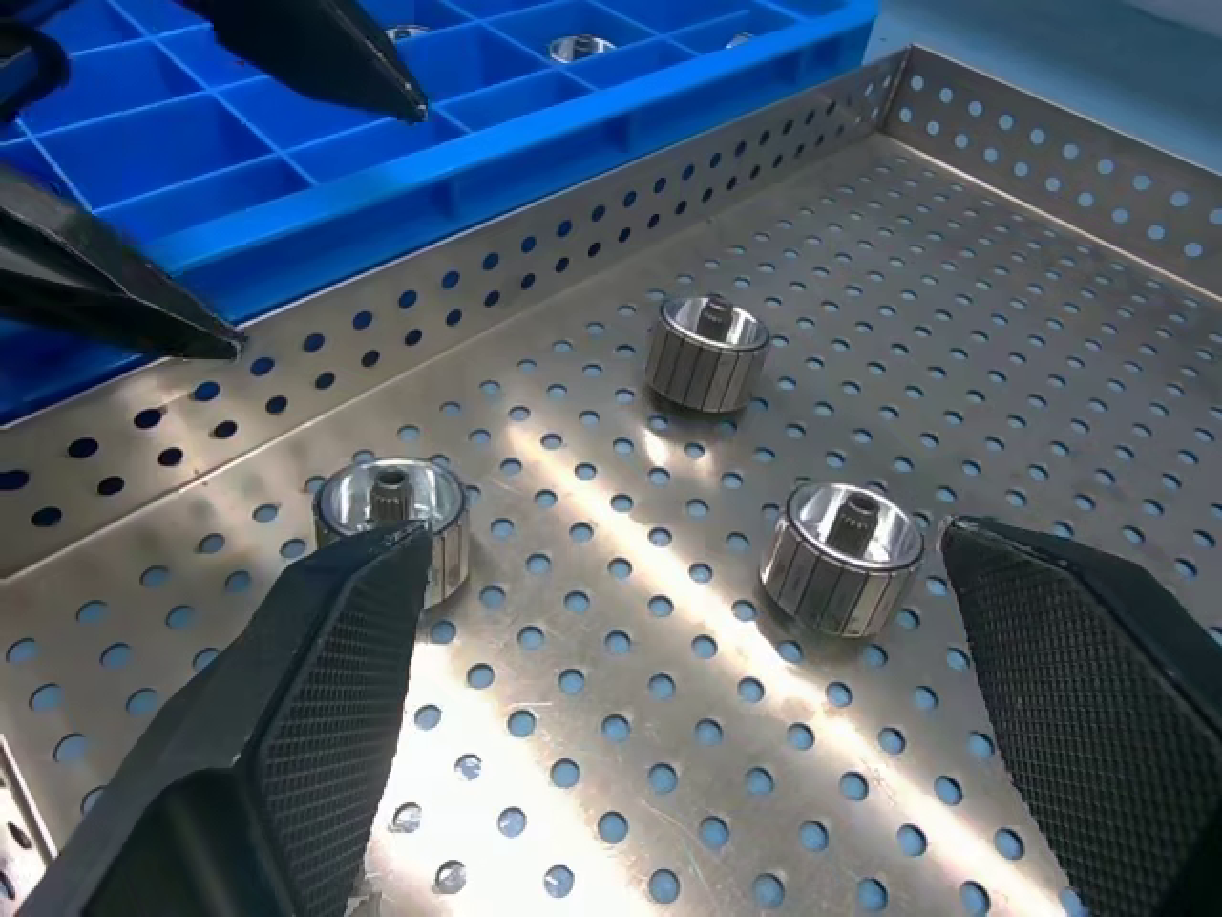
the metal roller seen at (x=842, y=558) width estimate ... 3.6 centimetres.
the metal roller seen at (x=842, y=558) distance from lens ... 18.6 centimetres.
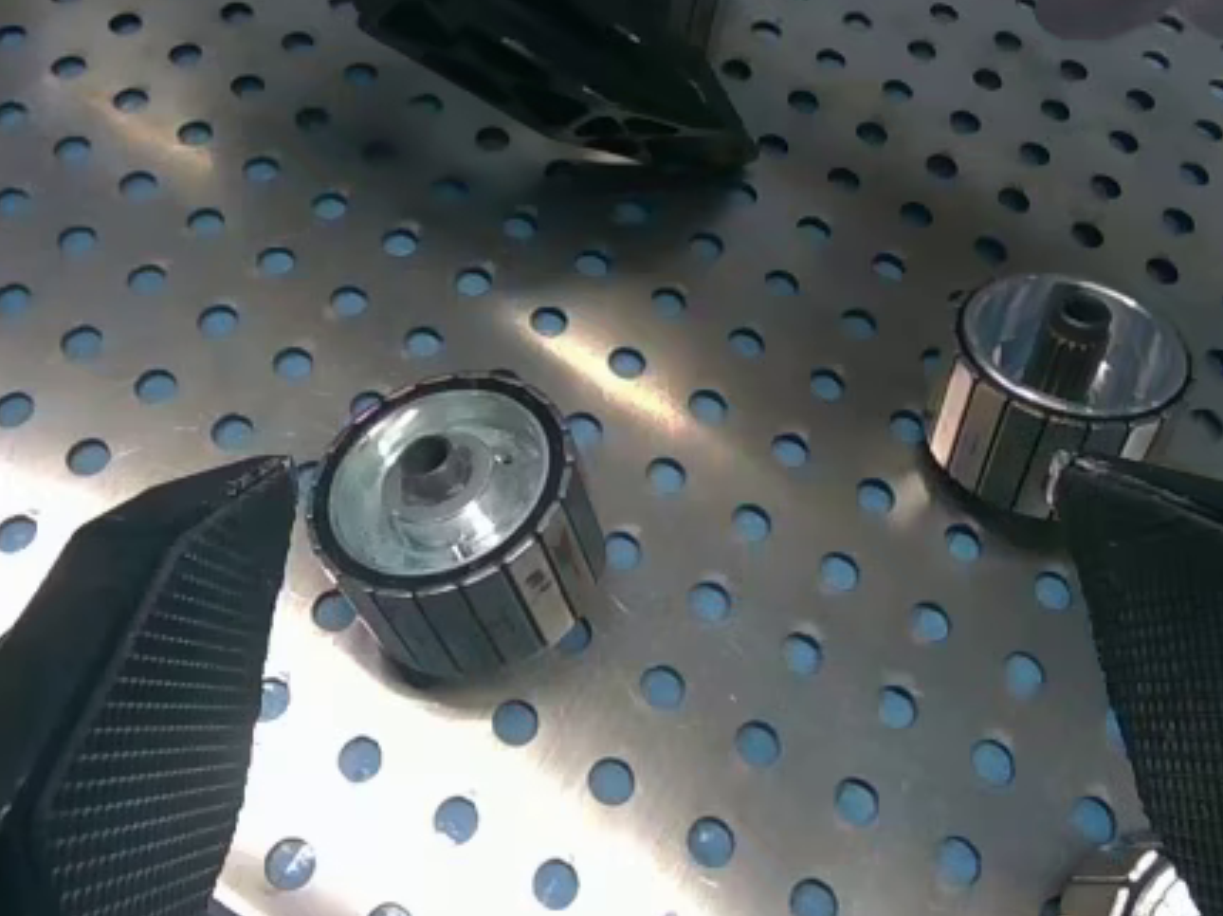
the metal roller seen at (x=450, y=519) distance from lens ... 16.9 centimetres.
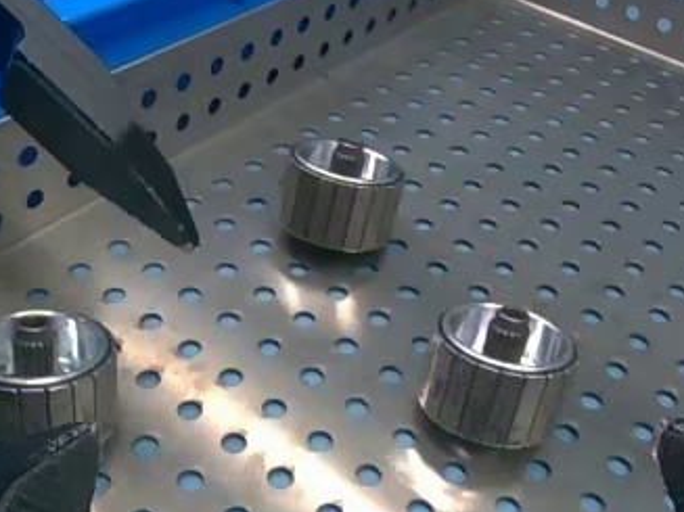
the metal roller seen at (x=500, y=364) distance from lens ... 20.2 centimetres.
